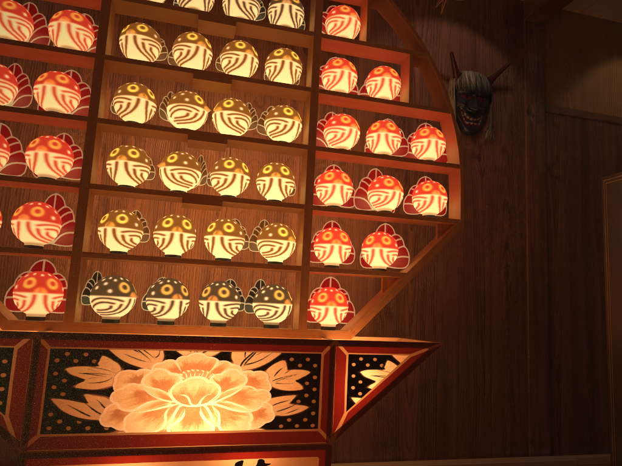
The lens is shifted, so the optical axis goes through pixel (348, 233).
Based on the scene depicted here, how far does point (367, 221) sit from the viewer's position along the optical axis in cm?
264

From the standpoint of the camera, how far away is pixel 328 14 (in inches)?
81.9

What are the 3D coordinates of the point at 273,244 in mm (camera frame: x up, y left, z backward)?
(-39, 258, -1850)

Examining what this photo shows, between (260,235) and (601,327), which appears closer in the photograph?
(260,235)

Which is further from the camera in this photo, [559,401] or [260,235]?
[559,401]

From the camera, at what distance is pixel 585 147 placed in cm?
308

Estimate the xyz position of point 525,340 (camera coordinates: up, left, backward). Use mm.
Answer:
(-559, -923, -2799)

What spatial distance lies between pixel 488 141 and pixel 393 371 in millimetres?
1558

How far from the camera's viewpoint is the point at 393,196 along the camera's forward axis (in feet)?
6.57

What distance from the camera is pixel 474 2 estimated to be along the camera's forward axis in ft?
9.83

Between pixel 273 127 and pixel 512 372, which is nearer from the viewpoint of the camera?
pixel 273 127

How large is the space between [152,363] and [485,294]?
1.75 metres

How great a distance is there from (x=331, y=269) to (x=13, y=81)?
120 cm

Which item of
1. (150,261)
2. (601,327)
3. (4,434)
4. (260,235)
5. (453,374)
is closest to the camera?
(4,434)

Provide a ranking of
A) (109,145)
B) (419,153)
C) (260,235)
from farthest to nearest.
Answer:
(109,145) > (419,153) > (260,235)

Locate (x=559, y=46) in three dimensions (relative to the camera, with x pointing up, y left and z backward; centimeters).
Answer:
(108, -123, -312)

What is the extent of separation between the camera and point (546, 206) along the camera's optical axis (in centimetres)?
295

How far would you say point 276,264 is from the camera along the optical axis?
1.85 metres

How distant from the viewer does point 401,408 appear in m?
2.56

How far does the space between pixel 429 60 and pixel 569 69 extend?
1.39 meters

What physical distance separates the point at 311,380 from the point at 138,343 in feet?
1.75

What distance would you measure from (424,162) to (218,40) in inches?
47.7

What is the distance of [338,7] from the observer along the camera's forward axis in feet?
6.76
